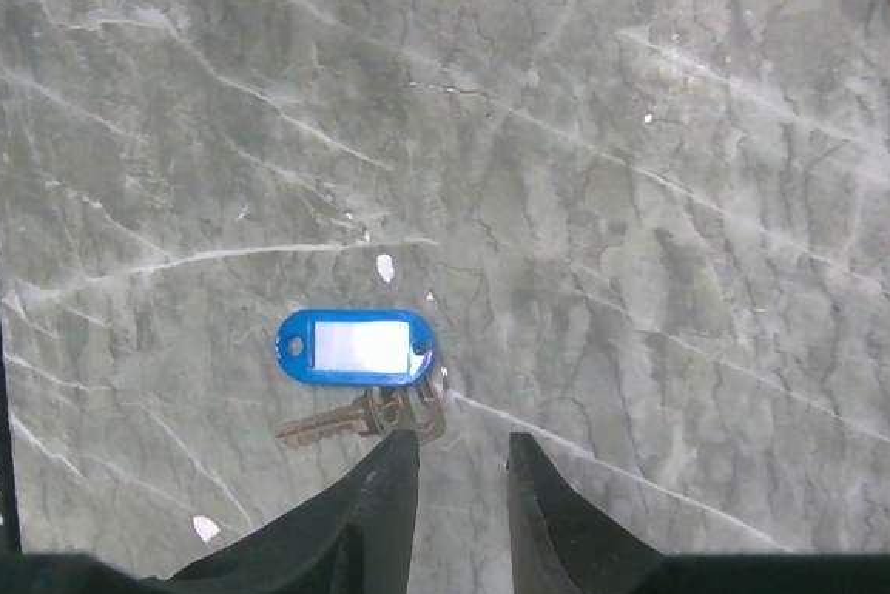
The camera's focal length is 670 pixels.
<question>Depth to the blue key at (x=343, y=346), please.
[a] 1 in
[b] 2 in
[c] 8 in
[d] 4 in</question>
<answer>c</answer>
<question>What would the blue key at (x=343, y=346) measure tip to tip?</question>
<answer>2 in</answer>
